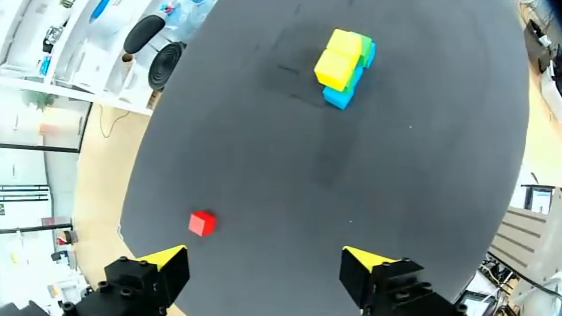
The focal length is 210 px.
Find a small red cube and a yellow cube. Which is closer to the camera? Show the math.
Small red cube: pixel (203, 222), depth ≈ 31.7 cm
Yellow cube: pixel (335, 67), depth ≈ 18.3 cm
Compare the depths: 18.3 < 31.7
Closer to the camera: yellow cube
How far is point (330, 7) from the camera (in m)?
0.266
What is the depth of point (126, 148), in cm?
166.8
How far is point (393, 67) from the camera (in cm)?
23.1
